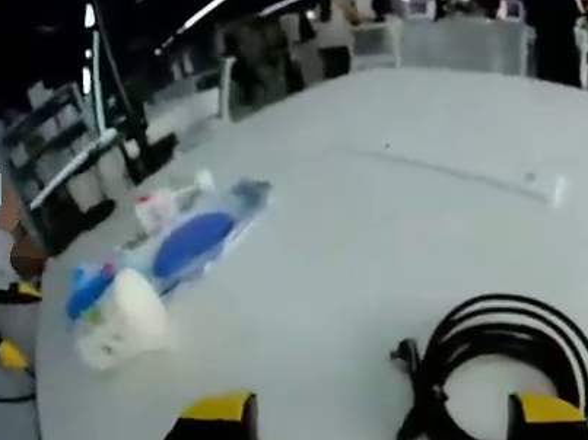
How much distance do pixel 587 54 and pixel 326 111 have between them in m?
2.694

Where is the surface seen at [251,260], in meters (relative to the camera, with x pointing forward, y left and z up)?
(0.301, 0.042, -0.038)

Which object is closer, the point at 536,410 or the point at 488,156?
the point at 536,410

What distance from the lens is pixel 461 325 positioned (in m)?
0.172

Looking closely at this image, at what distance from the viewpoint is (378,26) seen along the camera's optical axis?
91.94 inches

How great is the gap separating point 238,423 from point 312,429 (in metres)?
0.097

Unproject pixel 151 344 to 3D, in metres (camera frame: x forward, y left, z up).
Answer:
(0.233, 0.130, -0.100)

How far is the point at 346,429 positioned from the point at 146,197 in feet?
1.254

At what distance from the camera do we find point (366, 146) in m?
0.427

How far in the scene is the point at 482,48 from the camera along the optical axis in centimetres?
74.0

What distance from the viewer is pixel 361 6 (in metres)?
2.742

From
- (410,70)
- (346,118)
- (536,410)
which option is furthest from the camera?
(410,70)

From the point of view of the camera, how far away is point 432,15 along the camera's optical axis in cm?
255.6

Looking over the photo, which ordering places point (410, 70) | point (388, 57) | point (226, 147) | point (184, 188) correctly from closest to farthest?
point (184, 188)
point (226, 147)
point (410, 70)
point (388, 57)

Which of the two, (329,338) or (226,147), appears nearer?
(329,338)

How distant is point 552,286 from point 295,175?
330mm

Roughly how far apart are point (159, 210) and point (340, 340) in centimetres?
31.4

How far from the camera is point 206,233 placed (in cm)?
35.0

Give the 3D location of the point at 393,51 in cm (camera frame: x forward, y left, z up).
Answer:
(238.9, -77.9, 154.2)

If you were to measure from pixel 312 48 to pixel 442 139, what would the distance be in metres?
3.464

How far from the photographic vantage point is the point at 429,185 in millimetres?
306

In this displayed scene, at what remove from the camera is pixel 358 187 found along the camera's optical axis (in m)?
0.344

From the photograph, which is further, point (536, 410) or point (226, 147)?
point (226, 147)
